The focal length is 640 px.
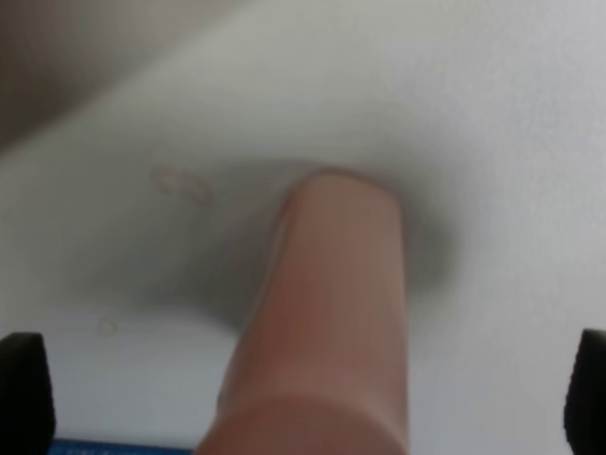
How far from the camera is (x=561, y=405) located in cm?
17.6

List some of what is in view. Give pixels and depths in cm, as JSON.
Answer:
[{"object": "pink bottle", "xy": [324, 326], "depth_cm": 10.1}]

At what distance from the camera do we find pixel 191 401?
0.191 m

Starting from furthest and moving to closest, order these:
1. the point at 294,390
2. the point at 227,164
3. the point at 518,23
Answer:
1. the point at 227,164
2. the point at 518,23
3. the point at 294,390

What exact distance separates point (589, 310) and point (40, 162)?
0.143 meters

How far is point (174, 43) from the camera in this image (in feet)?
0.489

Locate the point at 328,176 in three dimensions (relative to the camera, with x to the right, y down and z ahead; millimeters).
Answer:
(6, -12, 156)

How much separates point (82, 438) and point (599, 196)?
0.534 feet

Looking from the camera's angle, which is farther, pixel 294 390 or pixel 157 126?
pixel 157 126

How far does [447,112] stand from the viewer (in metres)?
0.148

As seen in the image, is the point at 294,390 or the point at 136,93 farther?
the point at 136,93

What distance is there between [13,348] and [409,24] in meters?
0.101

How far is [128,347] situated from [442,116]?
10.8 cm

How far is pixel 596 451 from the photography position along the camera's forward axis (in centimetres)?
11.7

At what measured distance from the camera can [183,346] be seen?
0.601 feet

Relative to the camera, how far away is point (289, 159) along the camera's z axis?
157 mm

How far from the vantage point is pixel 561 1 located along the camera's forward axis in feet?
0.448

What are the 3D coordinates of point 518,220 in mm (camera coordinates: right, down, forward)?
(52, -2, 157)
